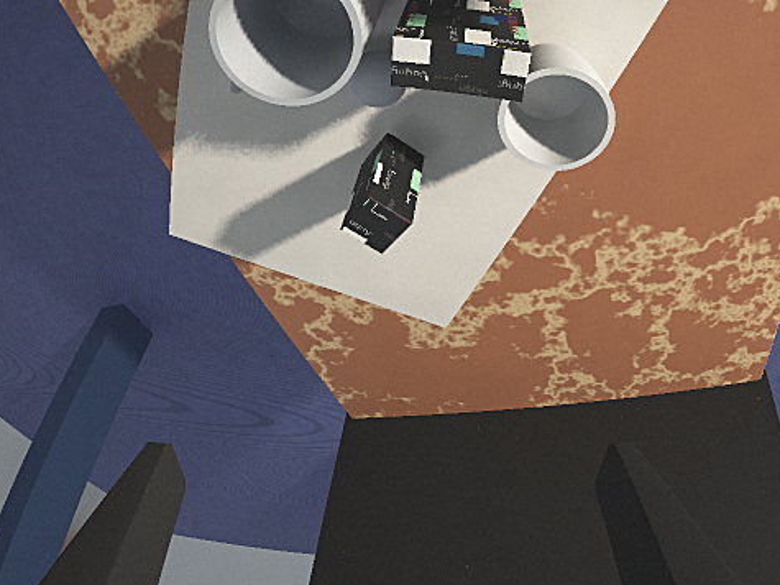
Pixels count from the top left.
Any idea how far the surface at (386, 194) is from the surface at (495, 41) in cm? Around 14.5 cm.
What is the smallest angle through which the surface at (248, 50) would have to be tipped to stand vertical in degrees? Around 1°.
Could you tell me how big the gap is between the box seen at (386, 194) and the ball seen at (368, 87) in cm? Around 3.7 cm.
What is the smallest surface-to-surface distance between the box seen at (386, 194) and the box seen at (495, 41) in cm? Around 9.6 cm.
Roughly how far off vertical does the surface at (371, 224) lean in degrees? Around 90°.
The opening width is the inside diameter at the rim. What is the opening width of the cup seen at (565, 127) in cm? Around 7.0 cm.
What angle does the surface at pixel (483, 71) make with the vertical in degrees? Around 90°.
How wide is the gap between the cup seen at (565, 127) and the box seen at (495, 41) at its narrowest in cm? Around 0.4 cm.
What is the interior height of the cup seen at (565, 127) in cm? Around 5.5 cm.
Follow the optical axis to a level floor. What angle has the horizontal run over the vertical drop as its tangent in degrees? Around 49°.
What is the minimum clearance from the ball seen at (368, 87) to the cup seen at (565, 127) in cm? Around 6.6 cm.
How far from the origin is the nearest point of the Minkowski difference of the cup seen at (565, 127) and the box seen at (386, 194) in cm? Around 8.2 cm.
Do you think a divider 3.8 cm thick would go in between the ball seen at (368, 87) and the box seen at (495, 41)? No.
